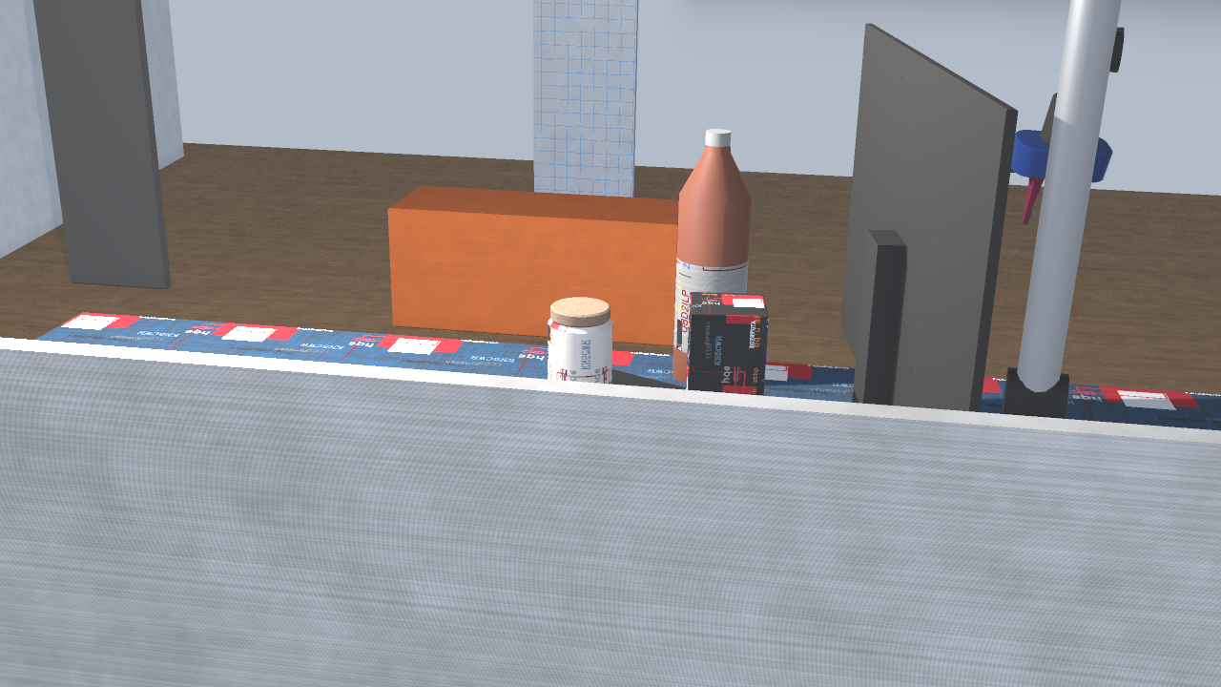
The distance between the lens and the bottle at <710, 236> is 4.9 ft.
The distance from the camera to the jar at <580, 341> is 4.6 ft.
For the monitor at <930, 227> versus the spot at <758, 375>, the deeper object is the spot at <758, 375>.
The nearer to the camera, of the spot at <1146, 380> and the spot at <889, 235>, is the spot at <889, 235>.
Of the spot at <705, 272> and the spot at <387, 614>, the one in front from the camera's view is the spot at <387, 614>.
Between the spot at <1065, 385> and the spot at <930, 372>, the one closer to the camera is the spot at <930, 372>.
